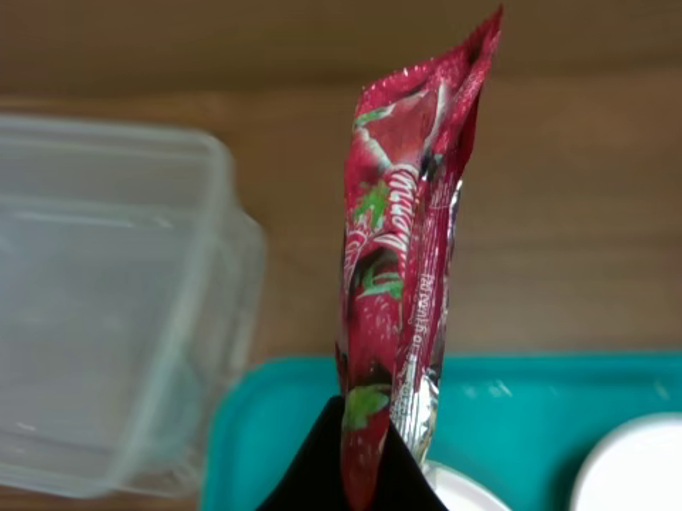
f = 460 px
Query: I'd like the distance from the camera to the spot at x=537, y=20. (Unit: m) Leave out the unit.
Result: 0.352
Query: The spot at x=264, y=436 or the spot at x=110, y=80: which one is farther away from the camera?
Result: spot at x=110, y=80
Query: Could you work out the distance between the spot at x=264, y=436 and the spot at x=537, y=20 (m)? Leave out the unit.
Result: 0.362
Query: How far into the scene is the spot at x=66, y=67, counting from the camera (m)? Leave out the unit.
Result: 0.420
